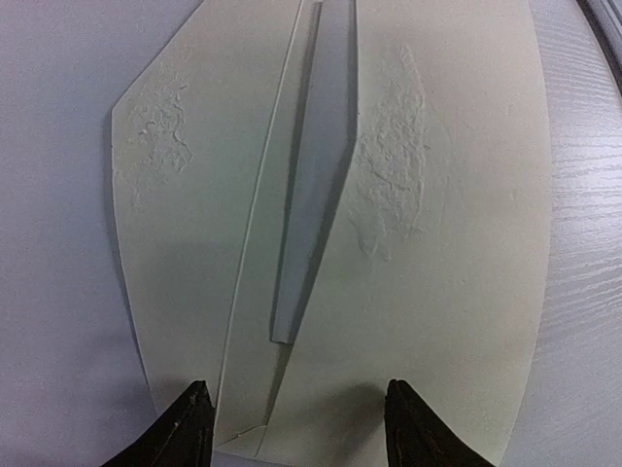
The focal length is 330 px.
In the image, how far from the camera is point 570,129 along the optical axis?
109mm

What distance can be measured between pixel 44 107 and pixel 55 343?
0.10 meters

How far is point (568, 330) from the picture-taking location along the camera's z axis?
9.8 cm

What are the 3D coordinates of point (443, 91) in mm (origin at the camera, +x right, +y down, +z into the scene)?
(52, -50, 108)

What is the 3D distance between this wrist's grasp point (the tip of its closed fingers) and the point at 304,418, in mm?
8

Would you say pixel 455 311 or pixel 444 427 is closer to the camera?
pixel 444 427

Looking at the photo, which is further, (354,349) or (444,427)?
(354,349)

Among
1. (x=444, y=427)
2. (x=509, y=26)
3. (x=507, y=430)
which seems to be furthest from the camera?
(x=509, y=26)

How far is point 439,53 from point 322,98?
54mm

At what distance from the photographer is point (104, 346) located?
0.10 m

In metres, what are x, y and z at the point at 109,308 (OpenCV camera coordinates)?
(-0.065, 0.027, 0.097)

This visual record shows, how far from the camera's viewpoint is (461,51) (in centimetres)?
11.1

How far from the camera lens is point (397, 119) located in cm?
10.6

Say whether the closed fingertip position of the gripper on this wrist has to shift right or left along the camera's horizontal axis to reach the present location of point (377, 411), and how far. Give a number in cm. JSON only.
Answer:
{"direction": "right", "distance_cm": 2.5}

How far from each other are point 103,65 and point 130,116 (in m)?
0.03

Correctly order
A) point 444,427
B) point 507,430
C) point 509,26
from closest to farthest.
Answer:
point 444,427
point 507,430
point 509,26

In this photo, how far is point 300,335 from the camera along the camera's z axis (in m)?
0.10

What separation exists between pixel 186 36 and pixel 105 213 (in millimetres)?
74

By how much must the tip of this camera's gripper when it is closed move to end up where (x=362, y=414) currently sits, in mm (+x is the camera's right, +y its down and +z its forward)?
(20, 7, 1)

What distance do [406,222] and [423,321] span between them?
3.2cm

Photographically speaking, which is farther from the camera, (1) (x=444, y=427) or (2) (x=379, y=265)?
(2) (x=379, y=265)

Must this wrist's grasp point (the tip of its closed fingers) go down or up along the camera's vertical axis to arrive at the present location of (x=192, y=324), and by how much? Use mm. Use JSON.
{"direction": "up", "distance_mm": 23}

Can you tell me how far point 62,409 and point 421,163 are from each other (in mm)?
161

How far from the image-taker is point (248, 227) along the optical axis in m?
0.10

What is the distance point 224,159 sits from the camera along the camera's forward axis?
103 millimetres

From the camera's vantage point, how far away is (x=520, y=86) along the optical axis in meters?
0.11

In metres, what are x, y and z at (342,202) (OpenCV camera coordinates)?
(0.013, -0.008, 0.102)
